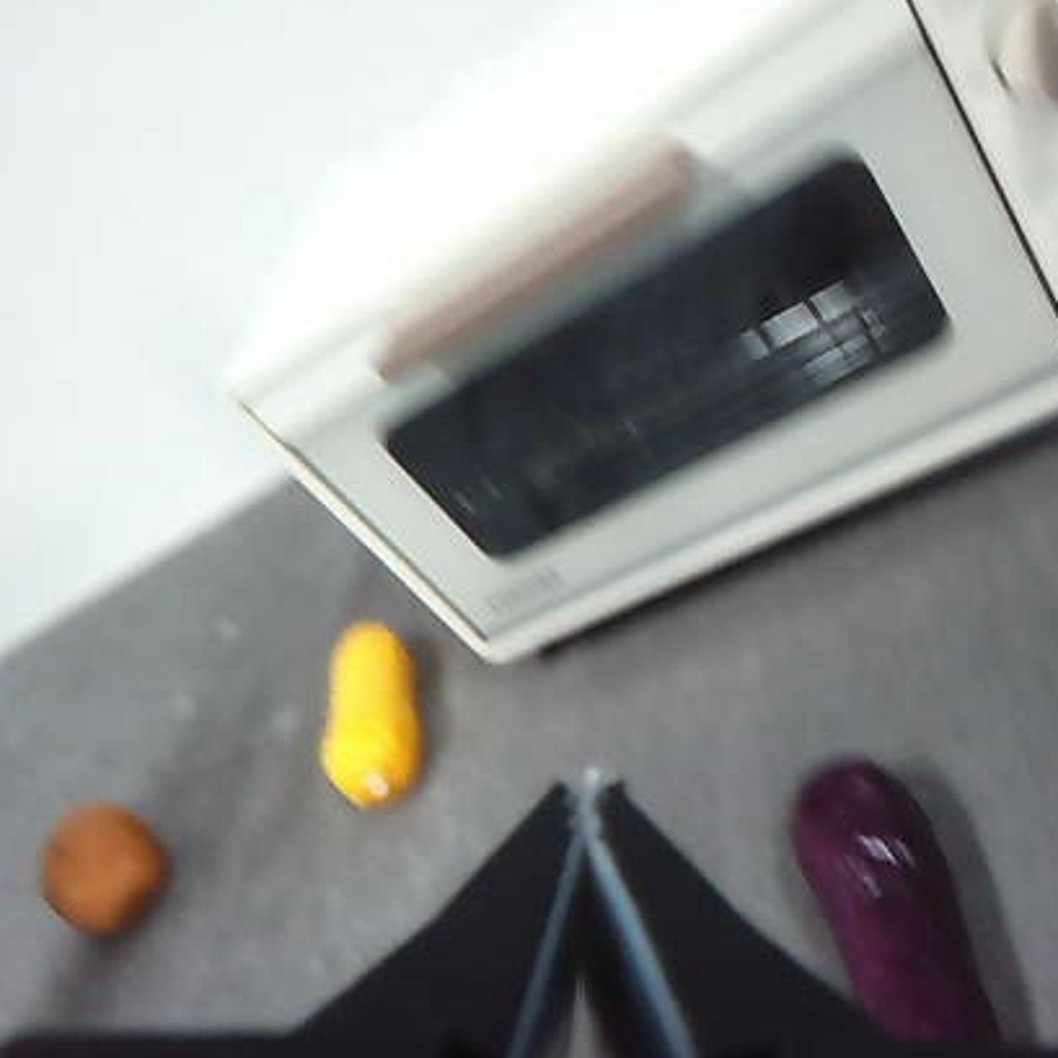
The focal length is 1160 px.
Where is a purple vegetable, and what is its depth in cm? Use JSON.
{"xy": [891, 901], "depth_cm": 33.1}
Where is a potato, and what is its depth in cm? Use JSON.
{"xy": [104, 867], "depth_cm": 62.2}
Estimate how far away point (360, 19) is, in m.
0.772
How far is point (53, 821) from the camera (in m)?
0.792
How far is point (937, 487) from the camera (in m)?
0.493
